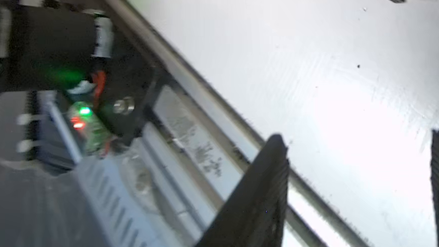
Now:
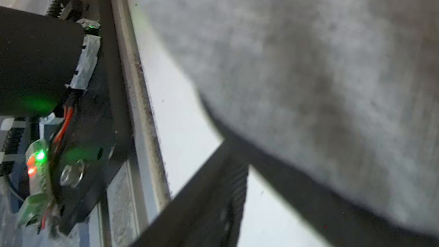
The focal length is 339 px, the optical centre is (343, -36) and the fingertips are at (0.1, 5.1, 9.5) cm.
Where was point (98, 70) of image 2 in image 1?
[117, 40]
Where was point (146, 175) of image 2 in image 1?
[188, 82]
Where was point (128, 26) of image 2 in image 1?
[129, 8]
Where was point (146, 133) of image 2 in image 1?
[176, 62]
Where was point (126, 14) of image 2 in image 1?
[122, 1]
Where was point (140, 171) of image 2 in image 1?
[181, 83]
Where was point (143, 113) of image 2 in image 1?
[169, 52]
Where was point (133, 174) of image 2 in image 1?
[174, 89]
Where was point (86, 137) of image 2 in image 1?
[123, 84]
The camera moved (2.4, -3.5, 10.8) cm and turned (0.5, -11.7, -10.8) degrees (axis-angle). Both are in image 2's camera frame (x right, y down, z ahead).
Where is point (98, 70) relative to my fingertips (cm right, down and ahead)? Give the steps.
In image 1: (117, 40)
Lens distortion: small
With the camera's turn undone = (117, 40) rotated by (-0.5, 11.7, 10.8) degrees = (197, 2)
Shift in x = 197 − 98 = 99 px
Pixels from centre = 197 − 343 = -146 px
Depth = (focal length × move right − pixels from centre × move ahead) ÷ shift = (339 × 2.4 − (-146) × 10.8) ÷ 99 = (813.6 − (-1576.8)) ÷ 99 = 2390.4 ÷ 99 = 24.1 cm
Right of the camera ≈ -17.5 cm
Down from the camera ≈ 7.0 cm
Offset = (right, down, depth) − fingertips = (-17.5, 7.0, 24.1) − (0.1, 5.1, 9.5) = (-17.6, 1.9, 14.6) cm
Would the fingertips close on that exact spot? no
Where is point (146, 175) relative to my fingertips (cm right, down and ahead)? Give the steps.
In image 1: (188, 82)
Lens distortion: small
With the camera's turn undone = (188, 82) rotated by (-0.5, 11.7, 10.8) degrees = (247, 54)
Shift in y = 54 − 175 = -121 px
Pixels from centre = 54 − (-36) = 90 px
Depth = (focal length × move down − pixels from centre × move ahead) ÷ shift = (339 × (-3.5) − 90 × 10.8) ÷ (-121) = (-1186.5 − 972) ÷ (-121) = -2158.5 ÷ (-121) = 17.8 cm
Right of the camera ≈ -10.3 cm
Down from the camera ≈ 10.3 cm
Offset = (right, down, depth) − fingertips = (-10.3, 10.3, 17.8) − (0.1, 5.1, 9.5) = (-10.4, 5.2, 8.3) cm
Would the fingertips close on that exact spot? no
